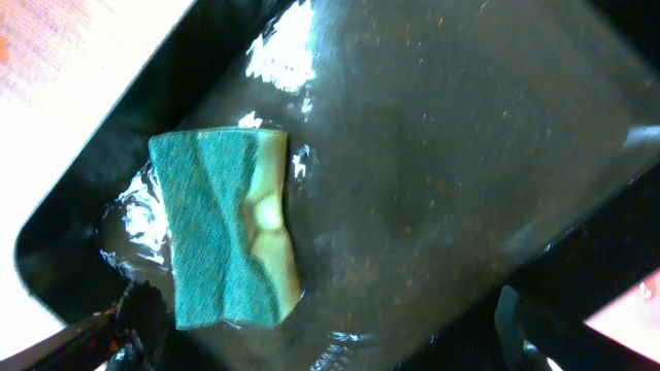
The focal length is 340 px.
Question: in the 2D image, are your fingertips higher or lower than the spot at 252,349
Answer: higher

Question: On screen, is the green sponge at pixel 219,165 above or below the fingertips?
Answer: above

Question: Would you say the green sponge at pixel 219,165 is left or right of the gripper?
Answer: left

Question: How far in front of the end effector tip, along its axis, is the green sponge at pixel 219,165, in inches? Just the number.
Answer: 2.4

